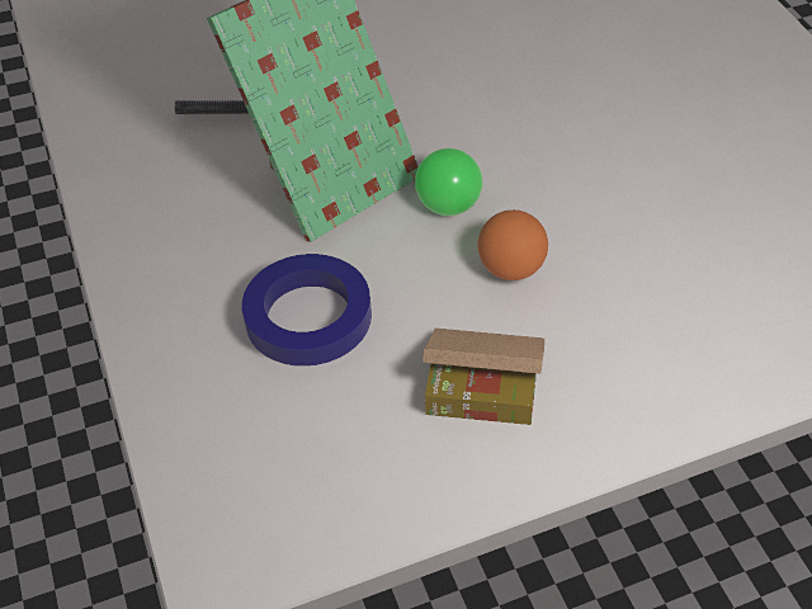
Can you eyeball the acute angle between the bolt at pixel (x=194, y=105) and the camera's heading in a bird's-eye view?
86°

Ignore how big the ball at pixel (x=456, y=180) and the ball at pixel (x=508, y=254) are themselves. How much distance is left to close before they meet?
4.0 centimeters

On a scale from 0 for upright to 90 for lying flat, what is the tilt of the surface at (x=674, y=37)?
90°

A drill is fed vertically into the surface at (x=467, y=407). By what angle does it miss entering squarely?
90°

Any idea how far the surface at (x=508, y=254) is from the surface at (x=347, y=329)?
16.1 centimeters

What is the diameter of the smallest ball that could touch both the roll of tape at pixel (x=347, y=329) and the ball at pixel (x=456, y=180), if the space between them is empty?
10.4 centimeters

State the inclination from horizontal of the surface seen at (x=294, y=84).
61°

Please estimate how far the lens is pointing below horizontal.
49°

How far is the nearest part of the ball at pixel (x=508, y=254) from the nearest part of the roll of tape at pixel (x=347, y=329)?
10.8 centimeters

